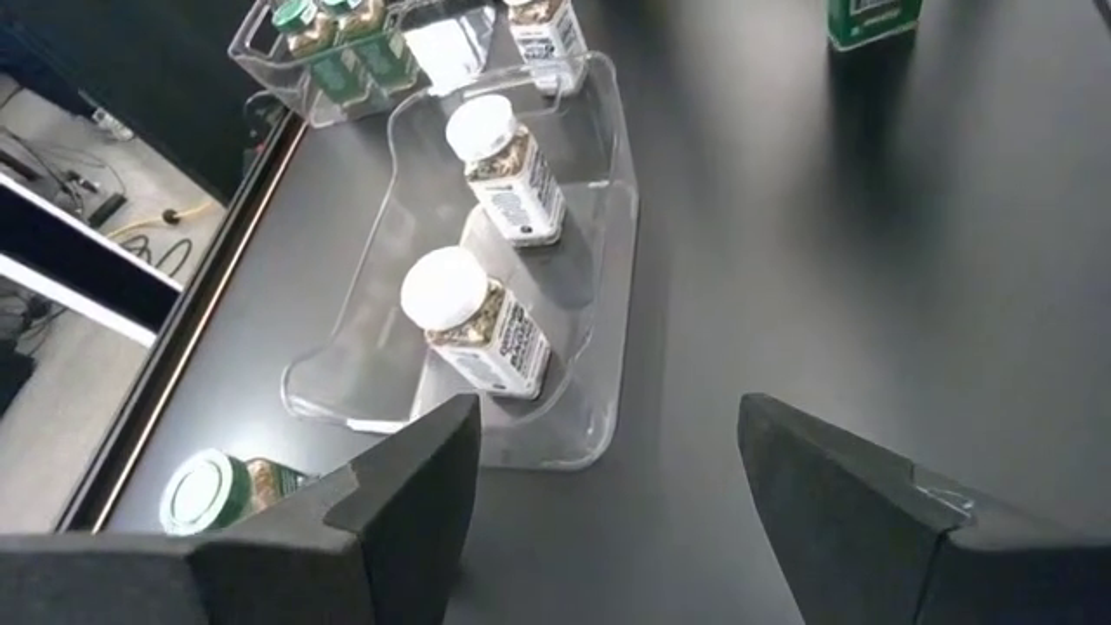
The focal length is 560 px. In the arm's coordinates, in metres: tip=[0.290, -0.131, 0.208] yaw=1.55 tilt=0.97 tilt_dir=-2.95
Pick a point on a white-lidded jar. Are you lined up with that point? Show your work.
White-lidded jar: pixel (483, 335)
Where the gripper would land, going straight down: (706, 583)
Error right in the image ≈ -0.094 m
Error up in the image ≈ 0.114 m
Image right, in the arm's axes = (cos(yaw), sin(yaw)) = (cos(1.55), sin(1.55)) = (0.021, 1.000)
Image up, in the arm's axes = (-sin(yaw), cos(yaw)) = (-1.000, 0.021)
Move = error right * image right + error up * image up = -0.094 * (0.021, 1.000) + 0.114 * (-1.000, 0.021) = (-0.116, -0.092) m
New position = tip + move = (0.290, -0.131) + (-0.116, -0.092) = (0.174, -0.223) m
Distance to move = sqrt((-0.116)^2 + (-0.092)^2) = 0.148 m
Lined up (within 0.02 m)? 0.148 >= 0.02, so no
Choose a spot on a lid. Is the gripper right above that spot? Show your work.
Lid: pixel (445, 285)
Where the gripper would land, going straight down: (706, 583)
Error right in the image ≈ -0.106 m
Error up in the image ≈ 0.131 m
Image right, in the arm's axes = (cos(yaw), sin(yaw)) = (cos(1.55), sin(1.55)) = (0.021, 1.000)
Image up, in the arm's axes = (-sin(yaw), cos(yaw)) = (-1.000, 0.021)
Move = error right * image right + error up * image up = -0.106 * (0.021, 1.000) + 0.131 * (-1.000, 0.021) = (-0.133, -0.103) m
New position = tip + move = (0.290, -0.131) + (-0.133, -0.103) = (0.157, -0.234) m
Distance to move = sqrt((-0.133)^2 + (-0.103)^2) = 0.168 m
Lined up (within 0.02 m)? 0.168 >= 0.02, so no
